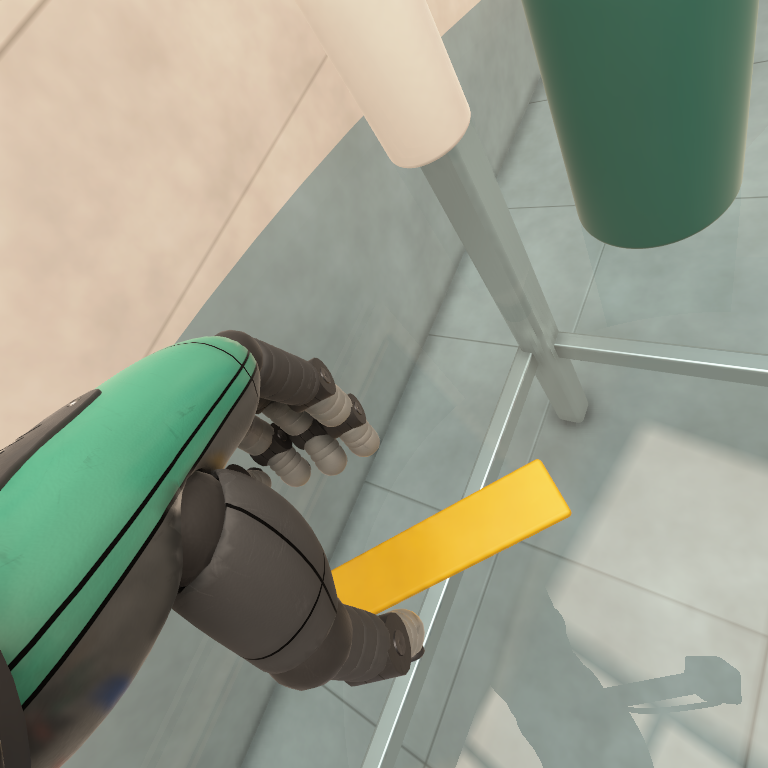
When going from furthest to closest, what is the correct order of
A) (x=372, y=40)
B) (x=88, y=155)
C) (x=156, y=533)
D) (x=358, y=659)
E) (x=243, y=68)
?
(x=243, y=68) > (x=88, y=155) > (x=372, y=40) > (x=358, y=659) > (x=156, y=533)

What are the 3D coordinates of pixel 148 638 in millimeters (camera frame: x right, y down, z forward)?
(-37, 40, 76)

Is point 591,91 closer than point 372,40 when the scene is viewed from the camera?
Yes

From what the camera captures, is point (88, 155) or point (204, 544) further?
point (88, 155)

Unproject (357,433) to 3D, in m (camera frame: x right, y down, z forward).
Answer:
(-0.011, 0.020, 0.202)

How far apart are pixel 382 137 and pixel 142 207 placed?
0.44m

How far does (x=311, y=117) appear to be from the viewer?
0.84m

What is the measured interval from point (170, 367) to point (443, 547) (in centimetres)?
15.4

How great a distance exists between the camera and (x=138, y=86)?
62.1 cm

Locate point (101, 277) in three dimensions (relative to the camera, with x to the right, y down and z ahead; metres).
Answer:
(-0.360, -0.136, 0.626)

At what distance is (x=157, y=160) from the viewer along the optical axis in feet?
2.15

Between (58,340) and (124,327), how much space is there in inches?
3.15

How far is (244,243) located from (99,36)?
11.70 inches

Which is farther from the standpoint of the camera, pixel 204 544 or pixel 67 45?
pixel 67 45

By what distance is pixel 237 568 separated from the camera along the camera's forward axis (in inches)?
3.62

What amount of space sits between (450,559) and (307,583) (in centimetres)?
12.8

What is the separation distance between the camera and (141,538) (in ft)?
0.25

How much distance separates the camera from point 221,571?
0.09 metres

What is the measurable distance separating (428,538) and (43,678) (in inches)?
7.08

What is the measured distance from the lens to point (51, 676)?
6.2 cm

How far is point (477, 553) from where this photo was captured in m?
0.21

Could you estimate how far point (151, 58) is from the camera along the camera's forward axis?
627mm

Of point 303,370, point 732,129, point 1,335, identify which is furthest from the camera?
point 1,335
